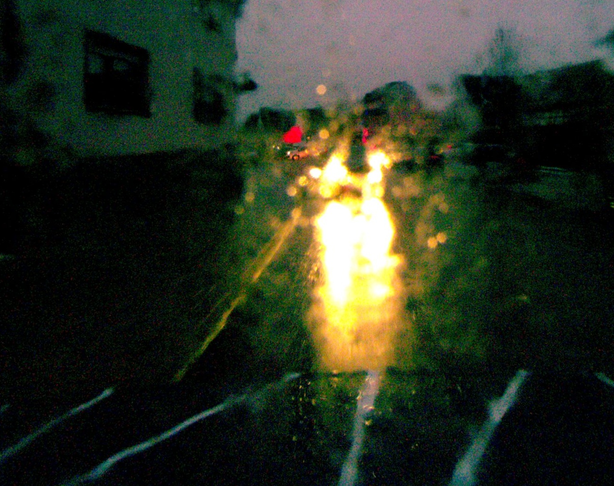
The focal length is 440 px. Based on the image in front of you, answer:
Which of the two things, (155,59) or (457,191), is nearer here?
(155,59)

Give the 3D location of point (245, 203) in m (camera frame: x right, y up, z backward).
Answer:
(-1.69, 1.15, -13.03)

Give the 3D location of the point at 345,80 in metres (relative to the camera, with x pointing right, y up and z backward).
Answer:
(3.82, 16.31, -42.97)

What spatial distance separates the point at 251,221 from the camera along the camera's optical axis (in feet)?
33.9

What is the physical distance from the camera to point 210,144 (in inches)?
506

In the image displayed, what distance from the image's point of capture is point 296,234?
8986mm

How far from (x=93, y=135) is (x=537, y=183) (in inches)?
602

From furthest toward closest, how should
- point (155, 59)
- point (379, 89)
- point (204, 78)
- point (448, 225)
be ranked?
point (379, 89)
point (204, 78)
point (155, 59)
point (448, 225)

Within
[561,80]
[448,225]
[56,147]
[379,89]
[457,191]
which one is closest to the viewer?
[56,147]

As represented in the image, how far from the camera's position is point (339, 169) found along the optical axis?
49.2 ft

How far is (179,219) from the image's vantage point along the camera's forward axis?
404 inches

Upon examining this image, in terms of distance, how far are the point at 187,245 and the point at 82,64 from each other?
3602 millimetres

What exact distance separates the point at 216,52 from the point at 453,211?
8.24 m

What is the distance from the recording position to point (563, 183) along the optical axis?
53.6 ft

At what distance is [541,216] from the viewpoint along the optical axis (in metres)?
9.72

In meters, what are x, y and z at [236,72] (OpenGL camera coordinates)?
(-2.33, 5.54, -14.29)

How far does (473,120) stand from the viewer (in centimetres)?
6656

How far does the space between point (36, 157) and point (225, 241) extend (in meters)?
3.13

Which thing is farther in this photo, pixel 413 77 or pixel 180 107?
pixel 413 77

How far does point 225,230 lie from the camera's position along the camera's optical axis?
915cm

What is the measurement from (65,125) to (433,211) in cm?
793

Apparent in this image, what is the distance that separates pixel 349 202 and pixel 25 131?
9785 mm

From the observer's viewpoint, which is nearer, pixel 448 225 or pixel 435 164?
pixel 448 225
